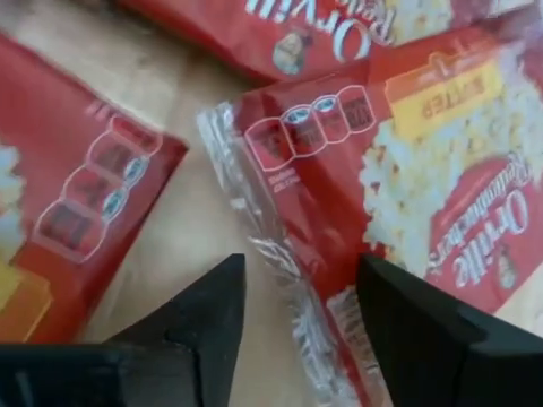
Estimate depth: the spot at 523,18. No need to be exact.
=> ~138 millimeters.
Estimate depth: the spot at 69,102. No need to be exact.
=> ~84 millimeters.
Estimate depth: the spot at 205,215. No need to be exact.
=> ~103 millimeters.
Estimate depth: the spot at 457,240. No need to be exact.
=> ~115 millimeters.
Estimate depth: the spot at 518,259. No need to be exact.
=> ~130 millimeters.
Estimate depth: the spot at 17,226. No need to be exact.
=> ~73 millimeters.
